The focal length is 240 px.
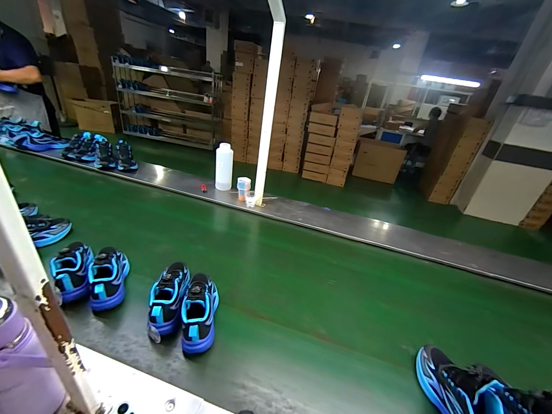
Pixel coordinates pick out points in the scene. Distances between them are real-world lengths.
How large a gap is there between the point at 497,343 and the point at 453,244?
16.68 inches

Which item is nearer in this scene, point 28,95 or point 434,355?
point 434,355

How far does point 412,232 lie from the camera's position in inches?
51.60

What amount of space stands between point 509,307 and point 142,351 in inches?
50.93

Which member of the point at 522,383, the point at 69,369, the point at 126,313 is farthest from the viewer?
the point at 522,383

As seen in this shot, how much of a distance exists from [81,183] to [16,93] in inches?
47.81

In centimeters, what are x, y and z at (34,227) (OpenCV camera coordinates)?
(-81.6, 7.0, 81.2)

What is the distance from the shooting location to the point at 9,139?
1543 mm

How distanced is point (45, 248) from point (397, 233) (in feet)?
5.104

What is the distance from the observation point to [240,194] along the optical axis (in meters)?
1.279

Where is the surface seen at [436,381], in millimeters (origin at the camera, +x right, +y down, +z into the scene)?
(380, 413, 570)

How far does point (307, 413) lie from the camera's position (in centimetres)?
51.8

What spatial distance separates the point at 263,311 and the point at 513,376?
1032 mm

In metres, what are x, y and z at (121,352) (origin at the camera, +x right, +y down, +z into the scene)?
(-0.367, 0.344, 0.571)

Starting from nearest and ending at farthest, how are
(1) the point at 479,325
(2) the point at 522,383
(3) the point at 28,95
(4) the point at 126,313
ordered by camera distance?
(4) the point at 126,313 < (2) the point at 522,383 < (1) the point at 479,325 < (3) the point at 28,95

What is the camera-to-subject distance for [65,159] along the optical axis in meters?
1.493

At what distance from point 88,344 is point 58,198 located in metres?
0.924

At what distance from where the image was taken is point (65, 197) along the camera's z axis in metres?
1.198

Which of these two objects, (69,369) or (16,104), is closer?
(69,369)

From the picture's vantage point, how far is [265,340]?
62.4 centimetres

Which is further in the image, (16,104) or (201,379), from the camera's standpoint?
(16,104)

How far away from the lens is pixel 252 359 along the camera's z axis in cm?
59.2

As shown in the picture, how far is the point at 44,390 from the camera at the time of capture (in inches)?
16.16
